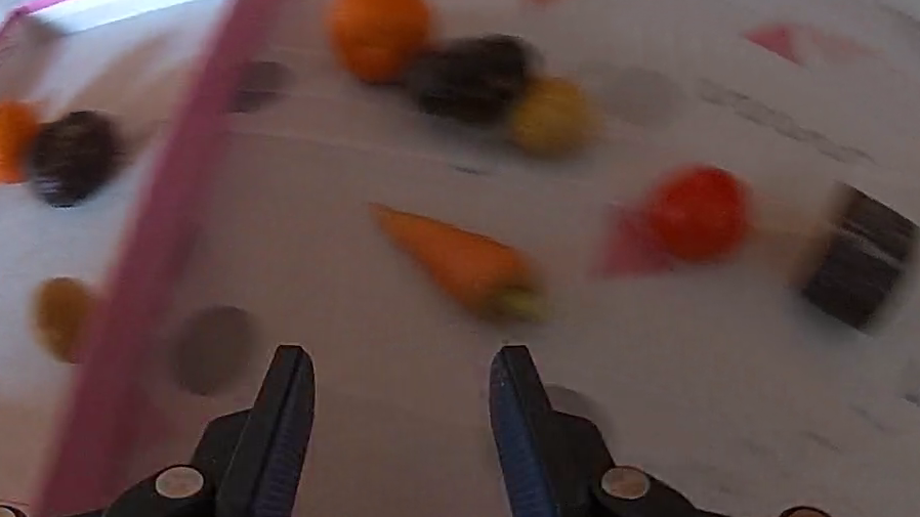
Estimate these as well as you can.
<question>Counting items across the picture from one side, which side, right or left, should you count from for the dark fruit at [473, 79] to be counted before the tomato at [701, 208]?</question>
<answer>left</answer>
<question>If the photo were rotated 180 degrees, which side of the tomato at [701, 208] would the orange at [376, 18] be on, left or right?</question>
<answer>right</answer>
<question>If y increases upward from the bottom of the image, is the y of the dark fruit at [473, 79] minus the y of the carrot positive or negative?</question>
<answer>positive</answer>
